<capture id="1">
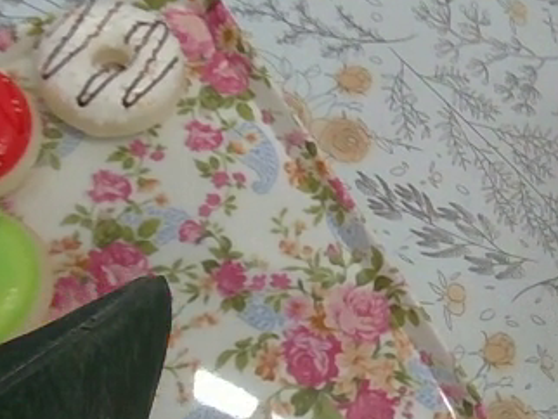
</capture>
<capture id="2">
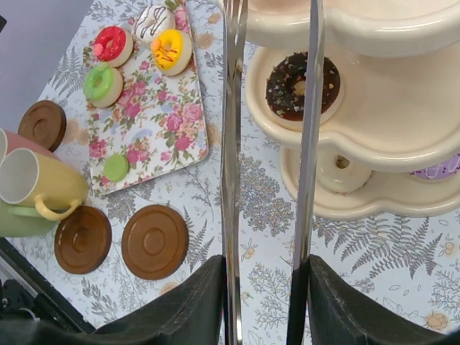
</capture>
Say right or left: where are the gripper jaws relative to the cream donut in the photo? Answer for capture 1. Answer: right
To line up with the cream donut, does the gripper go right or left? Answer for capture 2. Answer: right
